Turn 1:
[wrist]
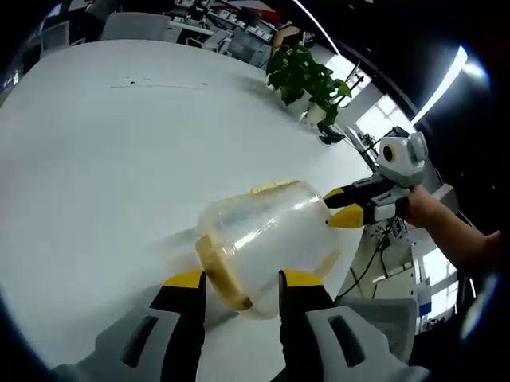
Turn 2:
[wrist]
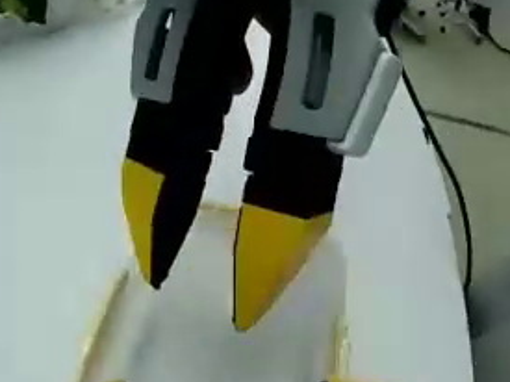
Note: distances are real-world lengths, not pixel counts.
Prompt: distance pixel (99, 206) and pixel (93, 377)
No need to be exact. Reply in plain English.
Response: Close to 144 mm.

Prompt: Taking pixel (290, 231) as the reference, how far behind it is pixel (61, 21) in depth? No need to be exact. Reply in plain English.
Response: Roughly 435 mm farther from the camera.

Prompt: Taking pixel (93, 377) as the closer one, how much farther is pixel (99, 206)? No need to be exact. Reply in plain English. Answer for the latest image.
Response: Pixel (99, 206) is 98 mm farther back.

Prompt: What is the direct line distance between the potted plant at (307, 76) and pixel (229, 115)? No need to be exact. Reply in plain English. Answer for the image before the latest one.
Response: About 373 mm apart.

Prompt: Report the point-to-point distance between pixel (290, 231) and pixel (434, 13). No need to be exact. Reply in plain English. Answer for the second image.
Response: Estimated: 3718 mm.

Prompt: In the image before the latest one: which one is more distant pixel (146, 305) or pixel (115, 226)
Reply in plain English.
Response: Pixel (115, 226) is the farther one.

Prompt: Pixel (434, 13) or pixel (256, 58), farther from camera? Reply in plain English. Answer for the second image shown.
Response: Farther: pixel (434, 13)

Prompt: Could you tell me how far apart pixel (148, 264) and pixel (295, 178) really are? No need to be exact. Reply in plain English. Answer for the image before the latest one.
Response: Approximately 311 mm.

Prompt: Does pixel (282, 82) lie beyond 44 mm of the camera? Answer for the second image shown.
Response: yes

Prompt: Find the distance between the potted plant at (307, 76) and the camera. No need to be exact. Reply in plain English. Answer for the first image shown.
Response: 475 mm, roughly.

